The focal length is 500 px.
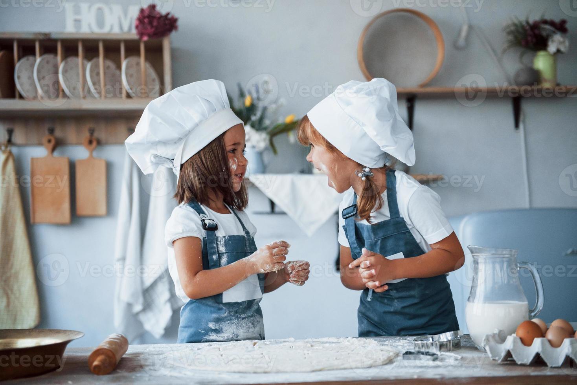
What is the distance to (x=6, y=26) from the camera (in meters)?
1.93

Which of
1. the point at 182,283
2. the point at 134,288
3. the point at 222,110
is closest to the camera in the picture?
the point at 182,283

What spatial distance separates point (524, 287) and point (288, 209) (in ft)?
2.68

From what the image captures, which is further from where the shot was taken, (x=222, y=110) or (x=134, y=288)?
(x=134, y=288)

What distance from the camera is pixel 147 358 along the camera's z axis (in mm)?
736

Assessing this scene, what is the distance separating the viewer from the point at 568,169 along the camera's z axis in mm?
2154

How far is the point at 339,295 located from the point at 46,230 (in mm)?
1188

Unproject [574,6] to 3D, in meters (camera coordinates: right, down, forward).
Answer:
(1.24, -0.81, 2.15)

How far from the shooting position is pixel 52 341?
0.73 metres

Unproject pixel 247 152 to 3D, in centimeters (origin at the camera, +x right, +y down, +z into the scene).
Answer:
(-16, -15, 189)

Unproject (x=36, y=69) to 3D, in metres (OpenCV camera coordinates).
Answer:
(-0.90, -0.44, 1.78)

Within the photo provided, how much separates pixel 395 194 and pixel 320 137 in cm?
21

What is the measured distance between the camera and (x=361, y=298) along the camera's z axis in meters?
1.15

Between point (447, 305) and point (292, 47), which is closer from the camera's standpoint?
point (447, 305)

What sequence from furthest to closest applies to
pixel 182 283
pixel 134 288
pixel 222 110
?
pixel 134 288 → pixel 222 110 → pixel 182 283

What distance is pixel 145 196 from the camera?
1.96m

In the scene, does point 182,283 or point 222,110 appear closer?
point 182,283

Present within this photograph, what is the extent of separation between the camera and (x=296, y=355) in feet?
2.34

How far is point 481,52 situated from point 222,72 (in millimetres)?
1097

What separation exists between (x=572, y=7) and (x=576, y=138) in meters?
0.56

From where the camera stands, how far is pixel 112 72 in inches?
73.6

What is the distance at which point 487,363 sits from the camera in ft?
2.20

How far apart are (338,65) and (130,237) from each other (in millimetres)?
1076
